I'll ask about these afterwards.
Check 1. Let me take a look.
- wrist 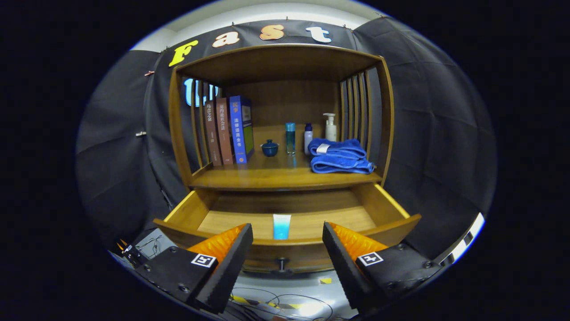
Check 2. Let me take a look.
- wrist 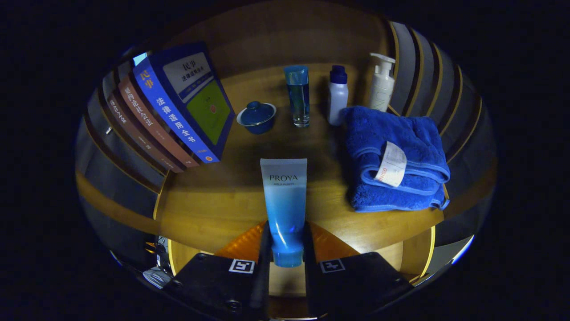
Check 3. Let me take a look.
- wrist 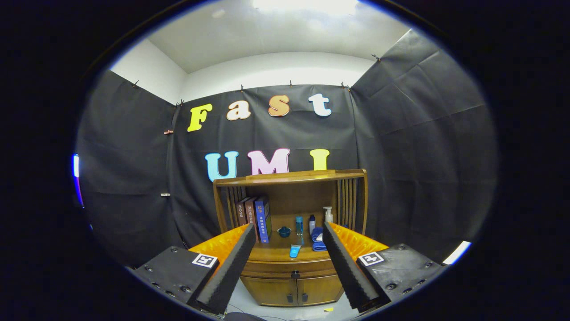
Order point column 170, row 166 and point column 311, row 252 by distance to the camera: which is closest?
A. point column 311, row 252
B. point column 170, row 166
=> A
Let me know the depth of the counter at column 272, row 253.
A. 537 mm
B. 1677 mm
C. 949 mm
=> A
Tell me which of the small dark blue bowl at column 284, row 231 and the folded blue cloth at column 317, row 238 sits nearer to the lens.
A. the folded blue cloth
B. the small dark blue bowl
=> A
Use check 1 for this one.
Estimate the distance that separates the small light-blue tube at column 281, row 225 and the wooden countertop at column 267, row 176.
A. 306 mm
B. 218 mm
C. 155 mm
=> C
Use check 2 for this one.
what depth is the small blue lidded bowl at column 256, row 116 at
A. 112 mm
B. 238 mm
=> B
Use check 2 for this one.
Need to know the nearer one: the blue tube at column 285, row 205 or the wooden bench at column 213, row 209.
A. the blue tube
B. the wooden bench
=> A
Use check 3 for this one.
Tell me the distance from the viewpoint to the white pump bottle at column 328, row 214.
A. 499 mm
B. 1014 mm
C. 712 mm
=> C
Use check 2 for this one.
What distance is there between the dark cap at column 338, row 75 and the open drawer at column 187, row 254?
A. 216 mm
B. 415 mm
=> B
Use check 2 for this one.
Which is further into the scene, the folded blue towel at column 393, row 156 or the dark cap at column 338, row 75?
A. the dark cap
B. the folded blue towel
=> A
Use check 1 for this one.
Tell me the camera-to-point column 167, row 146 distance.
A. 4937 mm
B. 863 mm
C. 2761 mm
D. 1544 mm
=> B
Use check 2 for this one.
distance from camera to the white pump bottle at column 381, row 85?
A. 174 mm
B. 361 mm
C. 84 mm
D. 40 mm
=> A
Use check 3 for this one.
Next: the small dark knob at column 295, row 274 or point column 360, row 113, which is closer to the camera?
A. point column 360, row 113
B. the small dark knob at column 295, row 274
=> B
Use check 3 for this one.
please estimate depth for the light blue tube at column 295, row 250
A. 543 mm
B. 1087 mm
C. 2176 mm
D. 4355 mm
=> A
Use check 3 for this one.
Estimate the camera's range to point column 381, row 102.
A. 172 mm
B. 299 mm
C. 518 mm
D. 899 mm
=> D
